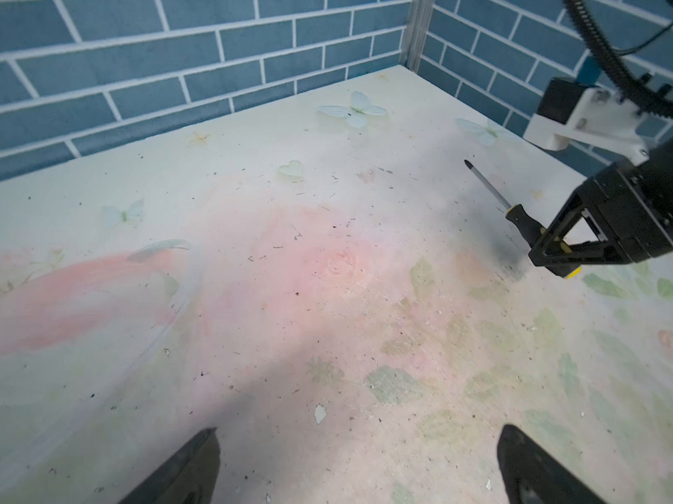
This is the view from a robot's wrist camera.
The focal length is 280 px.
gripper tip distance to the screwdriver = 26.9cm.
